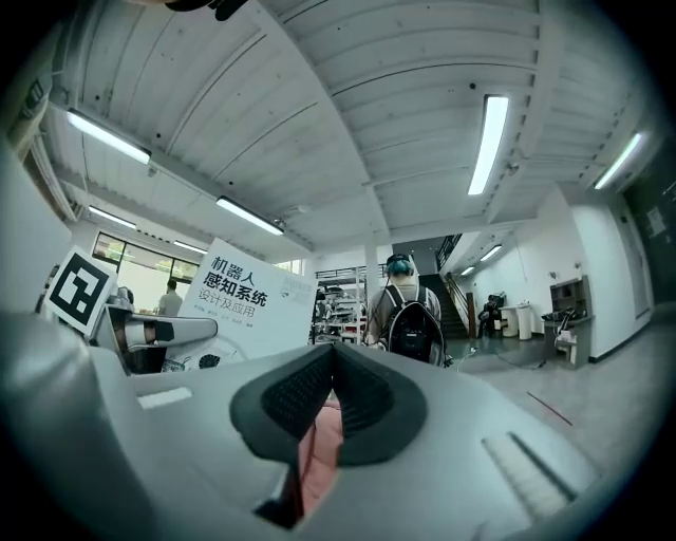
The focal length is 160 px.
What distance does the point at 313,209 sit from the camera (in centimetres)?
254.8

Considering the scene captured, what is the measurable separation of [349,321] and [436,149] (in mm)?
2820

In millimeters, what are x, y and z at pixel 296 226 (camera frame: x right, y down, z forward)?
(-769, -772, 3081)

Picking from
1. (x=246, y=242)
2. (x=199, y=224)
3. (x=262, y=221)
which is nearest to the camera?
(x=262, y=221)

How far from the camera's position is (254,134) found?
1.237 metres

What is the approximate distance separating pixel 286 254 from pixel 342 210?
2292mm

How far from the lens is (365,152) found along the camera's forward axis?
151.9 centimetres

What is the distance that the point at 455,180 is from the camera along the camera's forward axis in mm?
1718

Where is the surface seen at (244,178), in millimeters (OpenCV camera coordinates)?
(-1186, -1148, 1782)

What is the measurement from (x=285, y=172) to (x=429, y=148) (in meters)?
1.697

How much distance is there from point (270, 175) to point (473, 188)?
2.406m

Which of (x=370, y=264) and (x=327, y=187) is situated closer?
(x=327, y=187)

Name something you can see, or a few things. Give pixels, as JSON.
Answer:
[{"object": "book cover", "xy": [245, 302]}]

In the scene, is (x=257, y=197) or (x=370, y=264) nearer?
(x=257, y=197)

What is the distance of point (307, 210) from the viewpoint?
7.137ft

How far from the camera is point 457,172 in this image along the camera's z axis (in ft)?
5.215

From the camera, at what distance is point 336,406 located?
484 mm

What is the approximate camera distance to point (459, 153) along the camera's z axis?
1.329 meters
